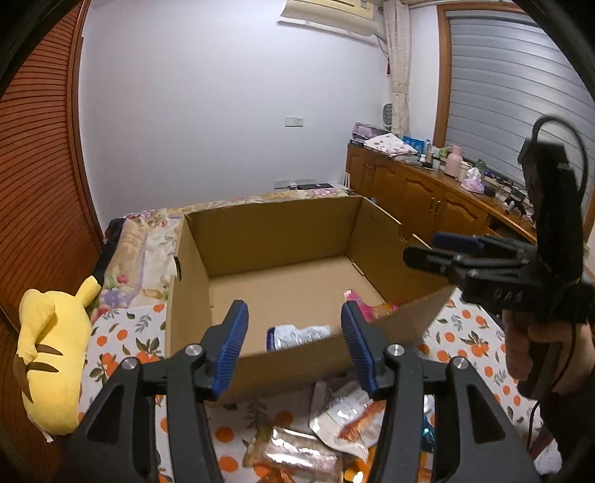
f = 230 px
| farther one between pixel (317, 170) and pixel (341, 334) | Pixel (317, 170). |
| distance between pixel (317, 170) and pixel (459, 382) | 228.1 cm. |
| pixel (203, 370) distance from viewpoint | 6.8 cm. |
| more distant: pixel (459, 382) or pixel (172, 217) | Pixel (172, 217). |
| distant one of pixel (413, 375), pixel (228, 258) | Pixel (228, 258). |
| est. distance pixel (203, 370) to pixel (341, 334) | 11.8 cm. |
